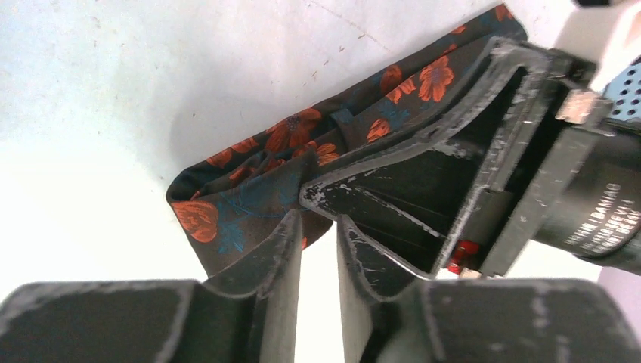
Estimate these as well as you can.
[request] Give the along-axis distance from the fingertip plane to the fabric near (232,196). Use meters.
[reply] 0.007 m
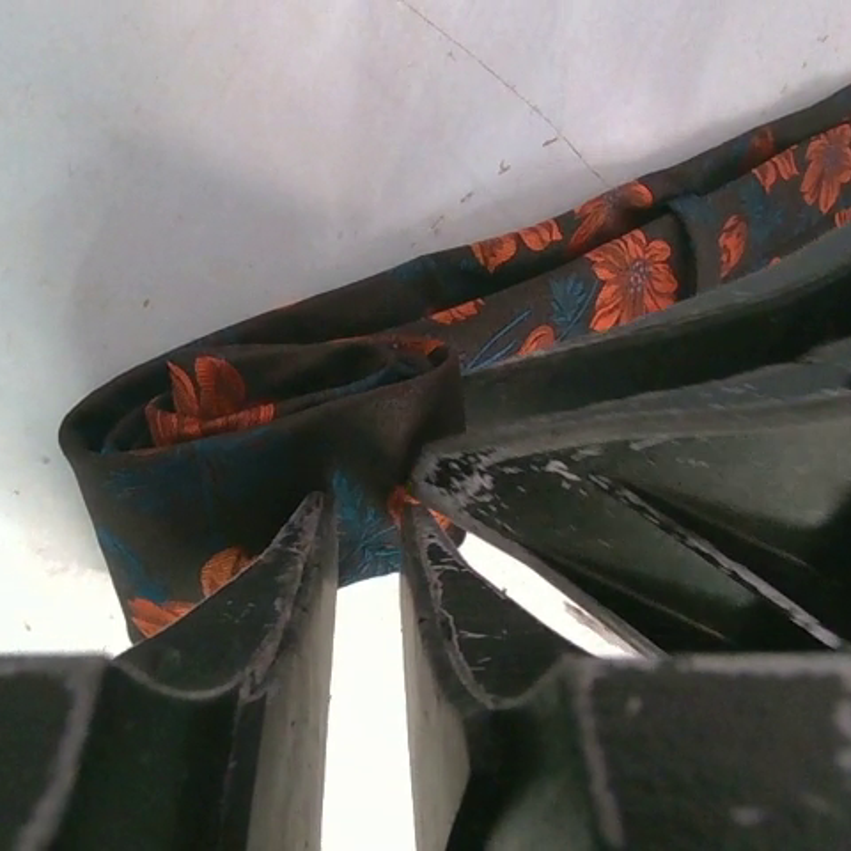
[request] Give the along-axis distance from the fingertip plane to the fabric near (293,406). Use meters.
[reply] 0.013 m
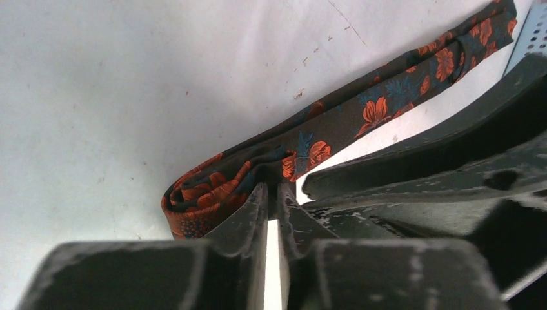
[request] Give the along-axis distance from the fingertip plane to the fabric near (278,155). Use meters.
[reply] 0.013 m
